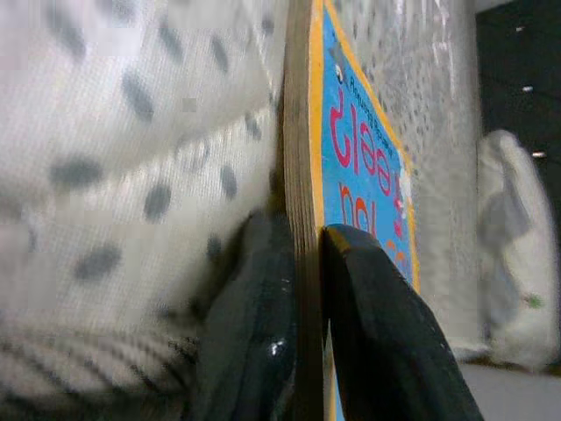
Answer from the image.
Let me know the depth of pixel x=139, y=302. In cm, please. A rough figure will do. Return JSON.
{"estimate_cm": 7}
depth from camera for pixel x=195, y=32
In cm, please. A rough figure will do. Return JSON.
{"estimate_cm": 8}
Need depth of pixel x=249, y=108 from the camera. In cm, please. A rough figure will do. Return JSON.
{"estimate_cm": 10}
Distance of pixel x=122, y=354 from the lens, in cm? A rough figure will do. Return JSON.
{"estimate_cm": 6}
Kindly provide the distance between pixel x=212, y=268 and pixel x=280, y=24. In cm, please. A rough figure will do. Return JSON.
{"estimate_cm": 8}
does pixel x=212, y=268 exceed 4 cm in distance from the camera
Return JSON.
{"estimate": true}
